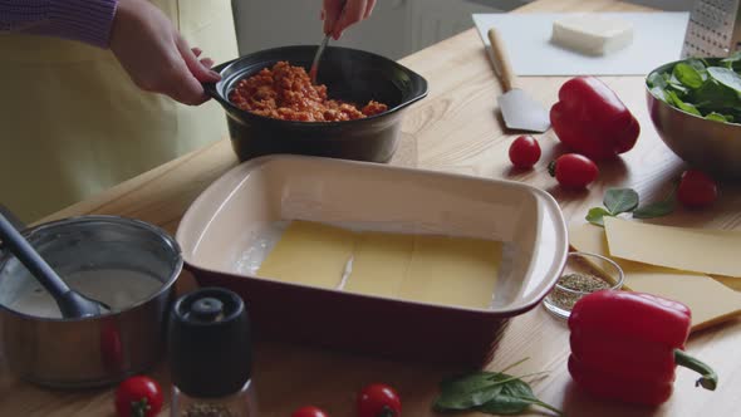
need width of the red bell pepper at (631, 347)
8.7 cm
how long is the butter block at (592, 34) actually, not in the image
10.4 cm
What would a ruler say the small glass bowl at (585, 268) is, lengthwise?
7.4 cm
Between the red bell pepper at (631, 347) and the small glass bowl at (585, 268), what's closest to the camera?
The red bell pepper
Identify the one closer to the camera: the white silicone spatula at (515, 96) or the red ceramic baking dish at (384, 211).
The red ceramic baking dish
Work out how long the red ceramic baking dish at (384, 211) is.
33.7 cm
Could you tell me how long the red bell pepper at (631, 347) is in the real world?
12.1 cm
